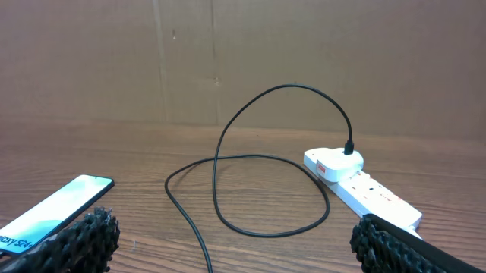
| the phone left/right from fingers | Left 274 mm |
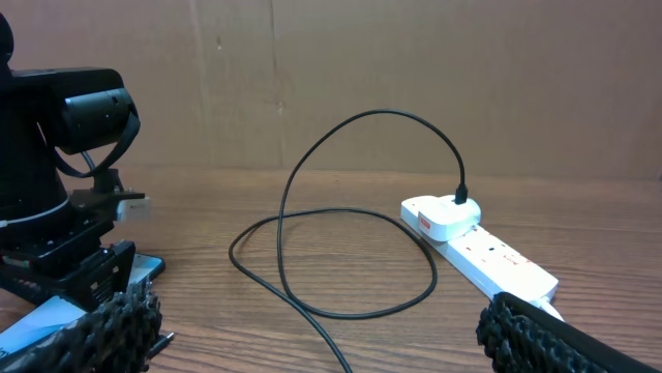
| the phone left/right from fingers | Left 262 mm |
